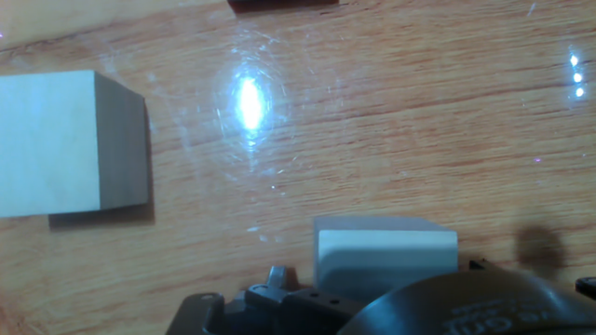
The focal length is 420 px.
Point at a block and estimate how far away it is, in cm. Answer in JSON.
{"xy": [73, 140], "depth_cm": 18.0}
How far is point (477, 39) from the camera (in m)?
0.246
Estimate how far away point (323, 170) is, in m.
0.242
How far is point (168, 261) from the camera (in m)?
0.238
